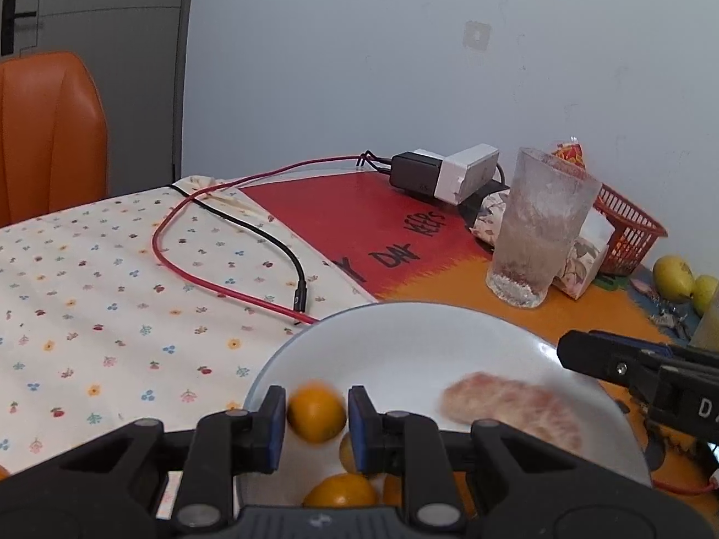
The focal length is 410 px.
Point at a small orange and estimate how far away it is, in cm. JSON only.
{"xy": [316, 408], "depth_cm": 13.6}
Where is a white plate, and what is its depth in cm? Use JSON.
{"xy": [405, 352], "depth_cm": 22.9}
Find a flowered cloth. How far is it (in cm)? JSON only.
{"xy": [41, 334], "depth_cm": 22.2}
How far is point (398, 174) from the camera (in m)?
0.499
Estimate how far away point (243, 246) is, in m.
0.343
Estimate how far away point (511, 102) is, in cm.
61.9
